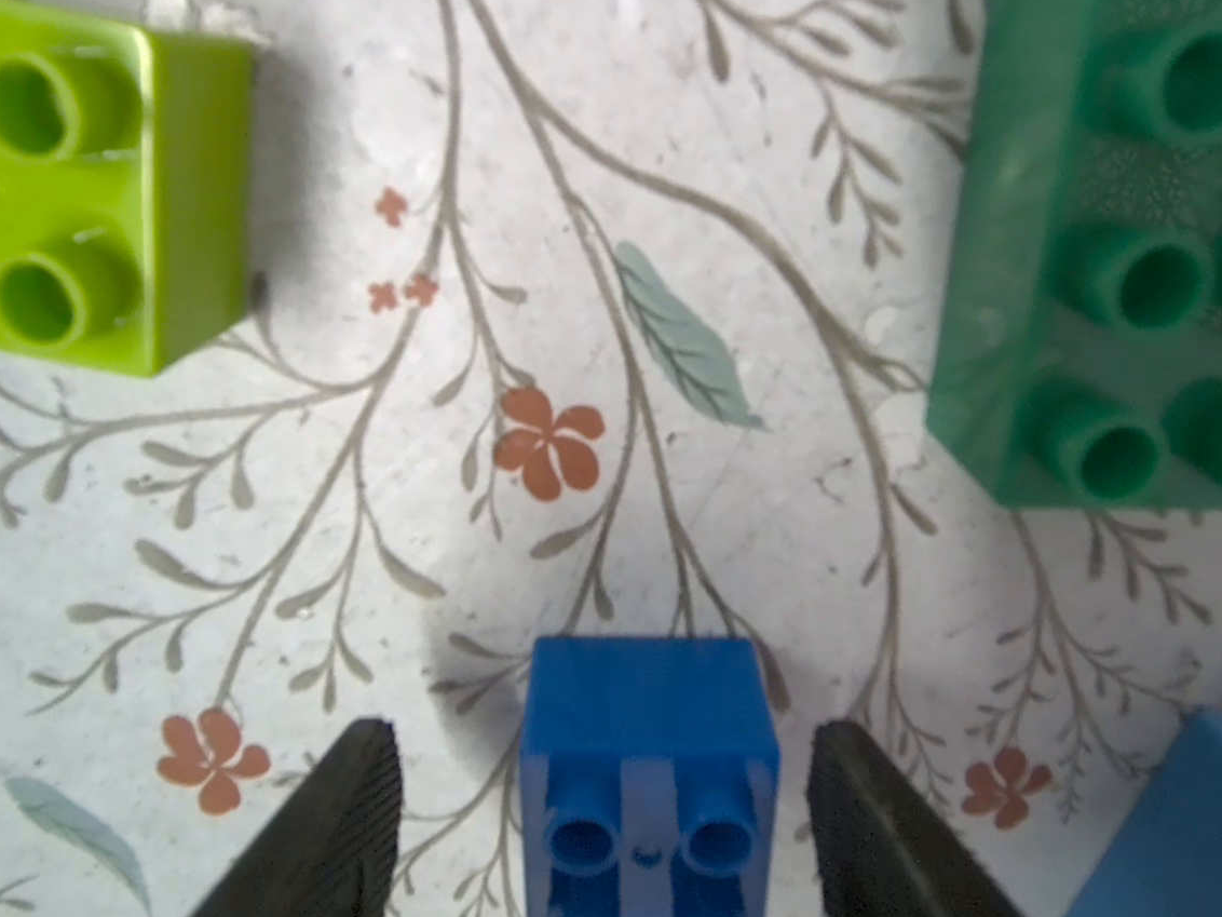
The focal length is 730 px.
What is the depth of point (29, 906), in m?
0.12
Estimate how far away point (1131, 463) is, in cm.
7.1
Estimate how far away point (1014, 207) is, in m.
0.07
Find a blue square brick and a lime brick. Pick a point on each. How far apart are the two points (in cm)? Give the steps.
Blue square brick: at (649, 728), depth: about 9.0 cm
Lime brick: at (30, 138), depth: about 6.4 cm
Offset across the image: about 8.3 cm
Depth offset = 9.0 - 6.4 = 2.6 cm
Distance = sqrt(offset across the image^2 + depth offset^2) = sqrt(8.3^2 + 2.6^2) = 8.7 cm
